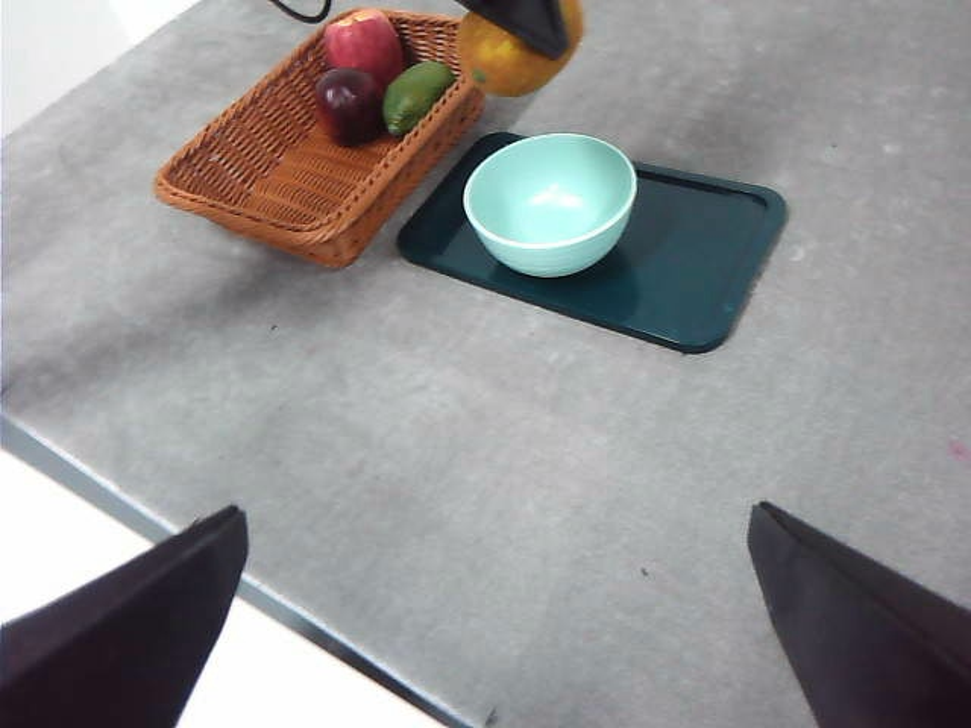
Compared with panning left, does panning the camera right carry less or more chance of the plate at (697, 258) blocking the middle of the view?
1. more
2. less
Answer: 1
In a vertically flipped version of this photo, is the plate at (697, 258) on the left or right?
1. right
2. left
Answer: 1
